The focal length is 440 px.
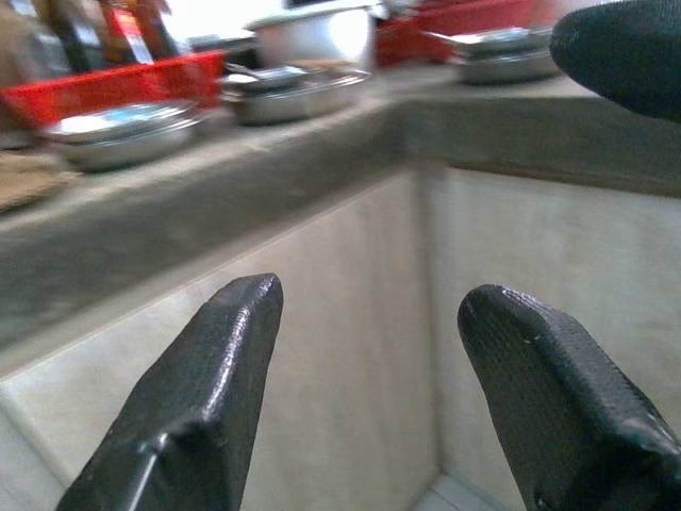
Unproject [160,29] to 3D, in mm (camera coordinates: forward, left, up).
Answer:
(658, 280, 344)

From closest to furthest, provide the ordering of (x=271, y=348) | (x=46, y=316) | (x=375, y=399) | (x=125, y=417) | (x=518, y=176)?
(x=125, y=417), (x=271, y=348), (x=46, y=316), (x=518, y=176), (x=375, y=399)

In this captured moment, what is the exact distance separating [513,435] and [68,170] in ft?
1.595

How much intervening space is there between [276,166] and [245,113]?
11.4 cm

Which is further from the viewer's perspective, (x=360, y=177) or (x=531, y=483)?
(x=360, y=177)

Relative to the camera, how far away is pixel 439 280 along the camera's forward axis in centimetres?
65.8

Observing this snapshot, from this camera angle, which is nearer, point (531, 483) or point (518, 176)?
point (531, 483)

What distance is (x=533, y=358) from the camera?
72mm

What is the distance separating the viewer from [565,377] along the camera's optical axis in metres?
0.065

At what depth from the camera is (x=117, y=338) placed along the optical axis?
0.362 meters

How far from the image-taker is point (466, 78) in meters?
0.533

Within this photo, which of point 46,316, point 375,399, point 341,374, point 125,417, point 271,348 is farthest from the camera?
point 375,399

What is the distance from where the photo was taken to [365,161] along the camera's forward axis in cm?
50.3

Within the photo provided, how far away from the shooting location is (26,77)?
1.889 ft

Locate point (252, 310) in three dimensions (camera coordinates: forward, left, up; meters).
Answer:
(0.079, 0.017, -0.010)

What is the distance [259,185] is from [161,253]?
0.359 feet

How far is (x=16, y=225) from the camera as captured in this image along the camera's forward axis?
30.7cm

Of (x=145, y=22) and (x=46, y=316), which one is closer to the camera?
(x=46, y=316)

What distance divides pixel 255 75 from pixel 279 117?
0.123 meters

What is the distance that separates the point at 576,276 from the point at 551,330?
0.483m

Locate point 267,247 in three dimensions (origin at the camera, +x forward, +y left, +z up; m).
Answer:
(0.442, 0.077, 0.007)

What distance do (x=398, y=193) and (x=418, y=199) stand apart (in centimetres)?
4.2

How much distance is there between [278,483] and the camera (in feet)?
1.819
